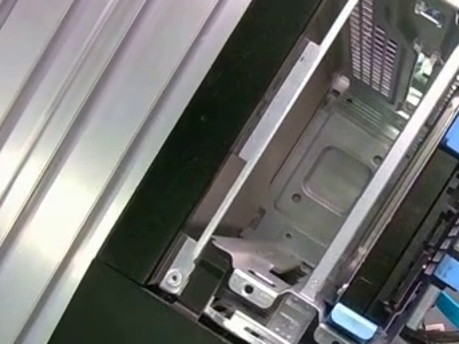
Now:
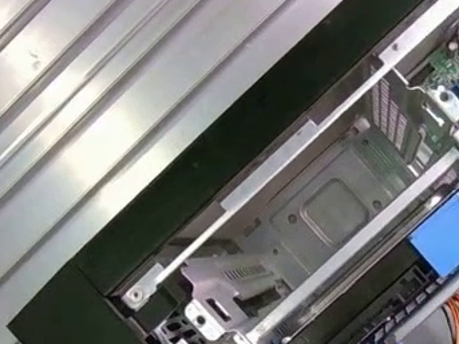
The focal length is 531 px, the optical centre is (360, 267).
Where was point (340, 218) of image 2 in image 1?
[345, 185]
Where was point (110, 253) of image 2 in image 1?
[136, 238]
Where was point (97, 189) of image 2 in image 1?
[88, 224]
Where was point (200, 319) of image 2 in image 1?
[247, 288]
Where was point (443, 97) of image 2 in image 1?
out of view
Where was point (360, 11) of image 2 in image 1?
out of view
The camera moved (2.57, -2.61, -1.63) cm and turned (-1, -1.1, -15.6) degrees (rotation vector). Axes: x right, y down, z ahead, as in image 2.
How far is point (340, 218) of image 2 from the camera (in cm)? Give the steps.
Match in image 1: (345, 185)
Lens distortion: small
Corrected for the turn = (345, 185) rotated by (1, 1.1, 15.6) degrees = (379, 176)
Parallax in y = 176 - 218 = -42 px
Pixels from centre = 176 - 267 = -91 px
Depth = (focal length × move down - pixels from centre × move ahead) / parallax = (531 × (-2.61) - (-91) × (-1.63)) / (-42) = (-1385.91 - 148.33) / (-42) = -1534.24 / (-42) = 36.5 cm
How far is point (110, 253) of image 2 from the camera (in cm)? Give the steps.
Match in image 1: (136, 238)
Lens distortion: small
Corrected for the turn = (136, 238) rotated by (1, 1.1, 15.6) degrees = (164, 172)
Parallax in y = 172 - 253 = -81 px
Pixels from centre = 172 - 267 = -95 px
Depth = (focal length × move down - pixels from centre × move ahead) / parallax = (531 × (-2.61) - (-95) × (-1.63)) / (-81) = (-1385.91 - 154.85) / (-81) = -1540.76 / (-81) = 19.0 cm
